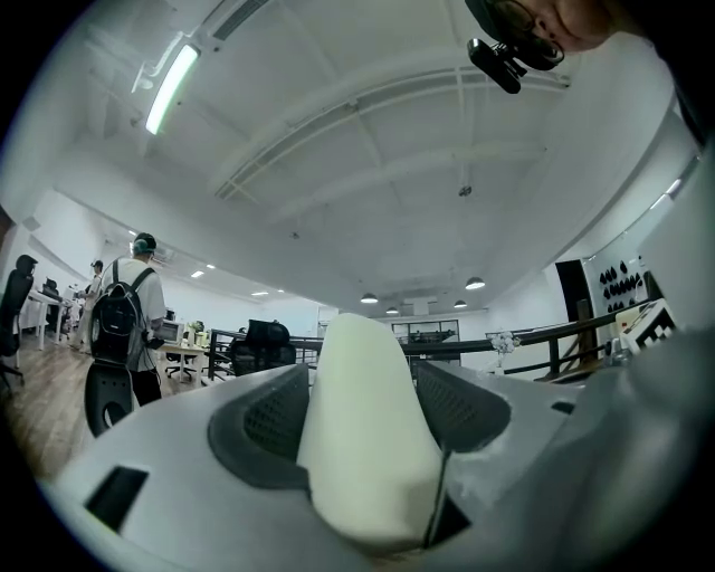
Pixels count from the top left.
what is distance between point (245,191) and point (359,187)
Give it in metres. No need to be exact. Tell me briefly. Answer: The actual distance between point (245,191) and point (359,187) is close to 2.01 m.
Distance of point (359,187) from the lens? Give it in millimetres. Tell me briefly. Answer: The z-distance from the camera to point (359,187) is 2658 mm.
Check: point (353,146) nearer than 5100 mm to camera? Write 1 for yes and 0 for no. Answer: 1
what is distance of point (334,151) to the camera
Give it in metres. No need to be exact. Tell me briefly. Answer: Point (334,151) sits 2.10 m from the camera.
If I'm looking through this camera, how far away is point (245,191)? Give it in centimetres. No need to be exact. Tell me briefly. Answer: Relative to the camera, point (245,191) sits at a depth of 239 cm.
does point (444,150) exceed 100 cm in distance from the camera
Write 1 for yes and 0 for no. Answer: 1
